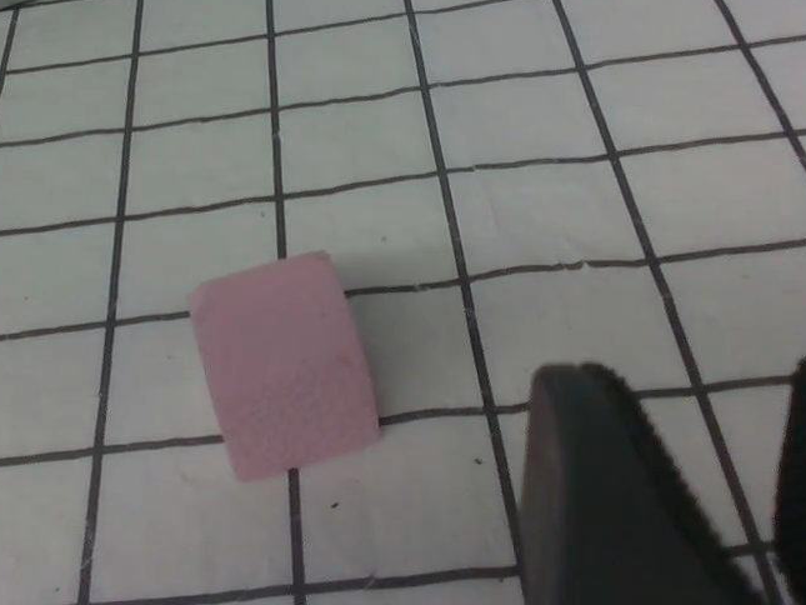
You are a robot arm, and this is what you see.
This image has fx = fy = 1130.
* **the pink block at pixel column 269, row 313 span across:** 3.4 centimeters
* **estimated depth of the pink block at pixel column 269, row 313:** 25.4 centimeters
